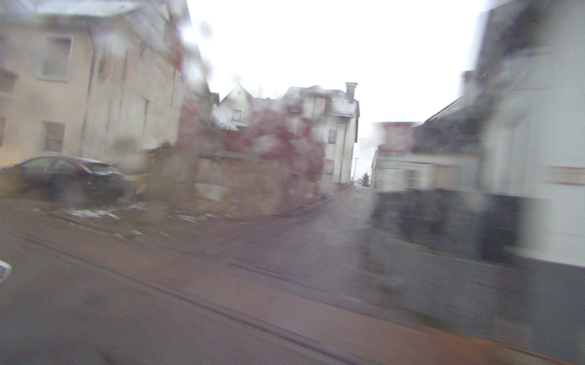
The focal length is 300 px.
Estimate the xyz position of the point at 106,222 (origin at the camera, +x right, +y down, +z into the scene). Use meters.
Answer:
(-4.86, 0.81, 7.82)

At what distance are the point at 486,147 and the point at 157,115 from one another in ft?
48.2

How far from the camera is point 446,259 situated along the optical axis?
12.9 feet

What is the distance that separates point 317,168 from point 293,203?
409 centimetres

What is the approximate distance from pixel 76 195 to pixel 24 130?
601 centimetres

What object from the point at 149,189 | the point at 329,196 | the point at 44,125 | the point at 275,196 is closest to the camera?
the point at 275,196

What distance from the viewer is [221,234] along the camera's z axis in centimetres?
771

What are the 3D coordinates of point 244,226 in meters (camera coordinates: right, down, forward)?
(-1.44, 1.01, 8.73)

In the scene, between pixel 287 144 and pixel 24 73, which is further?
pixel 24 73

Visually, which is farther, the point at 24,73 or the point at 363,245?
the point at 24,73

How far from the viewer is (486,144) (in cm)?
846

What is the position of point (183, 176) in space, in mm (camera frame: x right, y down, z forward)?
(-4112, -502, 11219)

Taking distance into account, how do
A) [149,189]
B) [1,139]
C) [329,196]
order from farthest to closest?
1. [329,196]
2. [1,139]
3. [149,189]

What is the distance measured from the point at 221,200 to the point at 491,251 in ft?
29.0

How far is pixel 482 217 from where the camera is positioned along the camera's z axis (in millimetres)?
3823

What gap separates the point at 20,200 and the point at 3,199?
3.38 feet

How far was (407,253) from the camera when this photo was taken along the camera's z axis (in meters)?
4.81

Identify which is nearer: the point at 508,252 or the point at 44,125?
the point at 508,252

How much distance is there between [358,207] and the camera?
53.5ft

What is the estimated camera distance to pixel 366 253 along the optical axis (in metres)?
6.90

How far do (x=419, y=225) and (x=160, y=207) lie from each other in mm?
9263

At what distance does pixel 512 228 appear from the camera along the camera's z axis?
374 centimetres

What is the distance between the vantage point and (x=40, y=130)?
1242 centimetres
